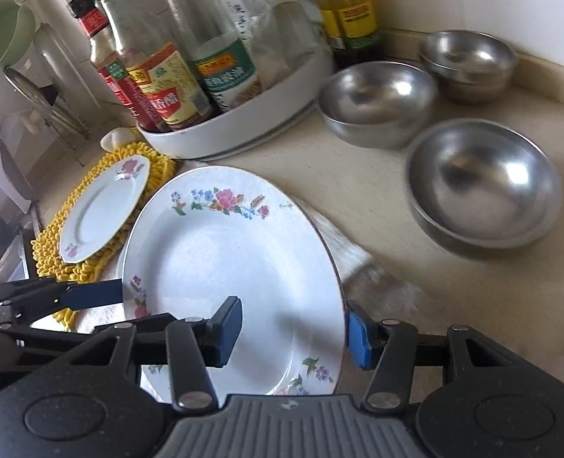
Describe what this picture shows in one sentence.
A black gripper is at a large floral plate on a kitchen counter, with a smaller plate, metal bowls and a round white tray of bottles nearby.

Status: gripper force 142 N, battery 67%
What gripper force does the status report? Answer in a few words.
142 N

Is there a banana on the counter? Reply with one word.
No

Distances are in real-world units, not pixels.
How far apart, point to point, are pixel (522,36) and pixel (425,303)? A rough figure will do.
0.31 meters

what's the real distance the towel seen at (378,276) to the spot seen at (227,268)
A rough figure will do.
0.10 meters

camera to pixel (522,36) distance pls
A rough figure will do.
0.23 meters

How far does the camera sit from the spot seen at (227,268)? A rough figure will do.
0.16 meters

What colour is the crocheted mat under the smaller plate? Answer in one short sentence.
The crocheted mat is yellow.

